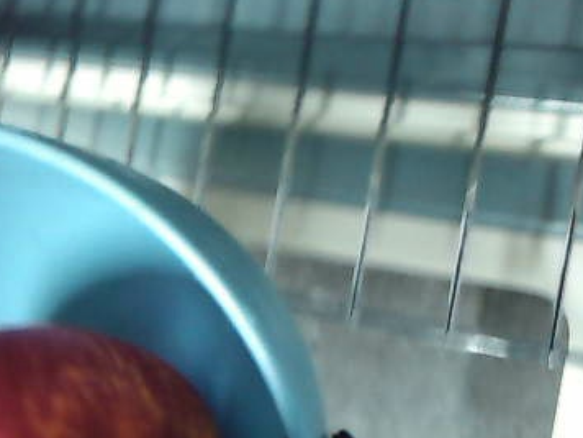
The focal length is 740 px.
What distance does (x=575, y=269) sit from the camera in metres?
0.216

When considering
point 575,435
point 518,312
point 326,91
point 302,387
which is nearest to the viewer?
point 302,387

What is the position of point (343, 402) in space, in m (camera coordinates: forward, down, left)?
(0.248, 0.063, -0.018)

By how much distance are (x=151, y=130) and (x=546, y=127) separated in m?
0.137

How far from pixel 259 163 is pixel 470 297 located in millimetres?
87

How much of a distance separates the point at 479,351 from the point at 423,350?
0.018m

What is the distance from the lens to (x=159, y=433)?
11.7 centimetres

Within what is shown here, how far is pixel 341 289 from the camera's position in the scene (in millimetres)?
253

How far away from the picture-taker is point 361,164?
0.253 metres

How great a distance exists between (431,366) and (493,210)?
55 millimetres

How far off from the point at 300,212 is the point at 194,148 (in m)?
0.046

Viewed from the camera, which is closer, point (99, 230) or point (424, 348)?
point (99, 230)

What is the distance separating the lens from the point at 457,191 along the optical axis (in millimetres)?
240

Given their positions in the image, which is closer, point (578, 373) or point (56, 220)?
point (56, 220)

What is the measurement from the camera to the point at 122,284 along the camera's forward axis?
0.482 feet

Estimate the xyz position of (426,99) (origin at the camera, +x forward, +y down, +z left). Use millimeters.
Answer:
(239, -38, -43)

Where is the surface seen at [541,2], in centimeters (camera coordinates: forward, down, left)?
(23.4, -6.7, -7.8)

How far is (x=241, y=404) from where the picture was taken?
134mm

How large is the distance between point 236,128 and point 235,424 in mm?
149

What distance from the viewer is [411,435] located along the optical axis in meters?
0.239

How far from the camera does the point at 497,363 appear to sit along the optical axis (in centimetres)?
23.2

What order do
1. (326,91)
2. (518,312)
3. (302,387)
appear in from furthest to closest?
(326,91) > (518,312) > (302,387)

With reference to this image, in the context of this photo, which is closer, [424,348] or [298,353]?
[298,353]
